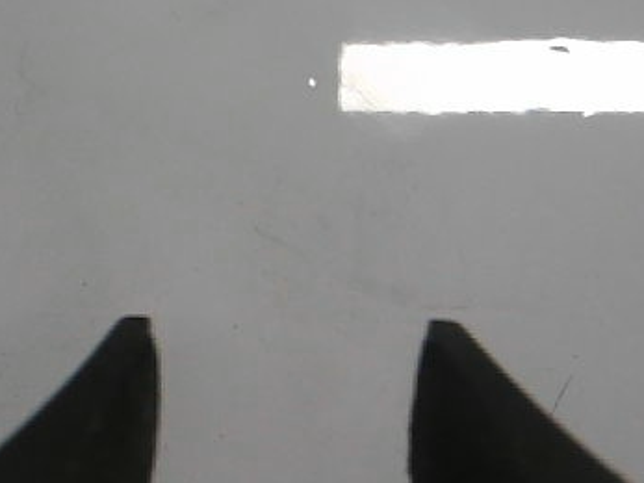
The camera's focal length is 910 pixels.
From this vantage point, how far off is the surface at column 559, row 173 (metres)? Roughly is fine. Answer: 0.27 m.
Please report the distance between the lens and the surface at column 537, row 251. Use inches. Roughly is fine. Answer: 10 in.
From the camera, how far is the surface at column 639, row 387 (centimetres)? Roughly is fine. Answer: 26 cm.
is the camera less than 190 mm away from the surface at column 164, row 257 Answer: Nope.
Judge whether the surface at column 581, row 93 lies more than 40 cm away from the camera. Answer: Nope.
